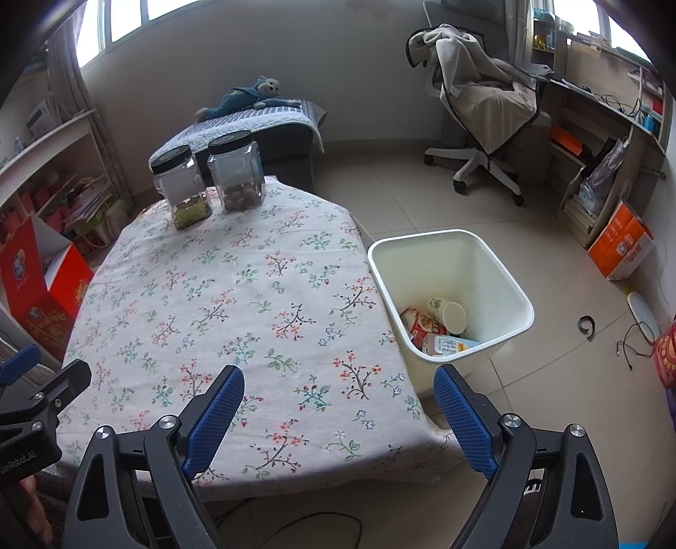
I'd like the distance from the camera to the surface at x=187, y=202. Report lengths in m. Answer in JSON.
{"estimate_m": 0.458}
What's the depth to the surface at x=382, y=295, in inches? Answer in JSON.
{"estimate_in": 13.6}
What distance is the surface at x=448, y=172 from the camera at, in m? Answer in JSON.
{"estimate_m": 1.182}
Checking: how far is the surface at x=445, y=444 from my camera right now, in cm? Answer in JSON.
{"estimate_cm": 24.5}
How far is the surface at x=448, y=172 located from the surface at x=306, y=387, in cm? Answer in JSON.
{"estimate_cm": 133.4}
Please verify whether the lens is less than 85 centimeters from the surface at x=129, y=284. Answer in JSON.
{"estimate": true}
